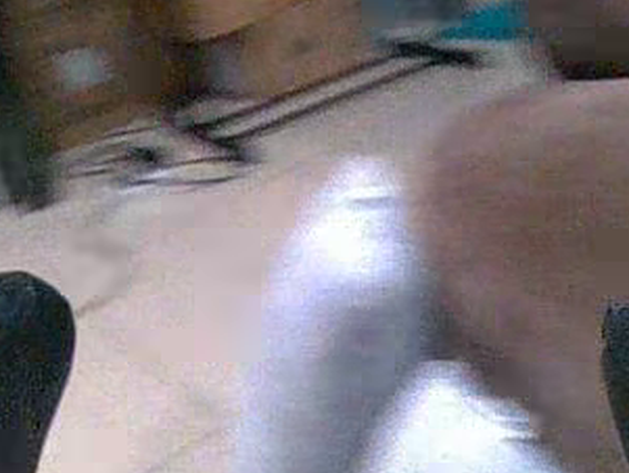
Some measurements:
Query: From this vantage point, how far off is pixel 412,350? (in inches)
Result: 24.8 in
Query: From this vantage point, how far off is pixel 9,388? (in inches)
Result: 3.1 in
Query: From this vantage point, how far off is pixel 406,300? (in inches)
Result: 24.7 in
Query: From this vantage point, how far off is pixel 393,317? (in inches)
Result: 24.4 in
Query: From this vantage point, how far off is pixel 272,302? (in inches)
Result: 27.3 in
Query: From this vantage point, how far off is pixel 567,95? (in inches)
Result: 30.1 in
